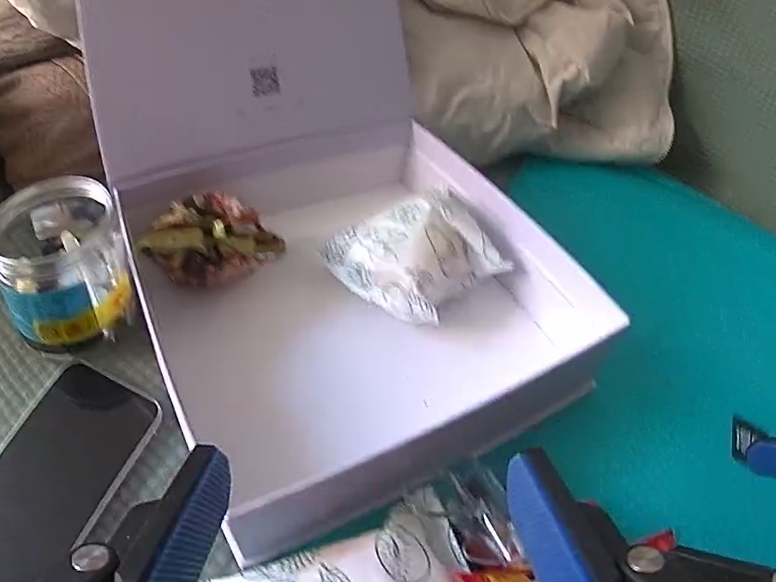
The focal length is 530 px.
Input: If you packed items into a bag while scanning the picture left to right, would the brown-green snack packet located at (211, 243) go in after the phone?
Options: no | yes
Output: yes
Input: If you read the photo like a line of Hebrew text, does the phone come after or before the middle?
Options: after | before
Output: after
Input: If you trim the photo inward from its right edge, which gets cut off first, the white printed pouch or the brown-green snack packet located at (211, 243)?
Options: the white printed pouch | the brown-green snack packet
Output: the white printed pouch
